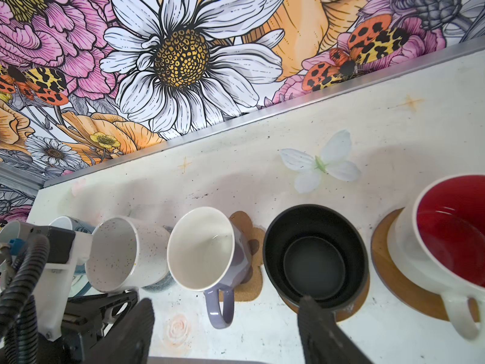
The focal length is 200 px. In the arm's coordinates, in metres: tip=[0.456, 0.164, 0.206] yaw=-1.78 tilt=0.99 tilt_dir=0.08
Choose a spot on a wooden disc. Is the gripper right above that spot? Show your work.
Wooden disc: at (416, 297)
Spot straight below the gripper: (285, 303)
Error right in the image ≈ 0.133 m
Error up in the image ≈ 0.005 m
Image right, in the arm's axes = (cos(yaw), sin(yaw)) = (cos(-1.78), sin(-1.78)) = (-0.208, -0.978)
Image up, in the arm's axes = (-sin(yaw), cos(yaw)) = (0.978, -0.208)
Move = error right × image right + error up × image up = 0.133 × (-0.208, -0.978) + 0.005 × (0.978, -0.208) = (-0.023, -0.131) m
Target = tip + move = (0.456, 0.164) + (-0.023, -0.131) = (0.433, 0.033) m
Length of the move = √((-0.023)² + (-0.131)²) = 0.133 m
Lined up (within 0.02 m)? 0.133 ≥ 0.02, so no
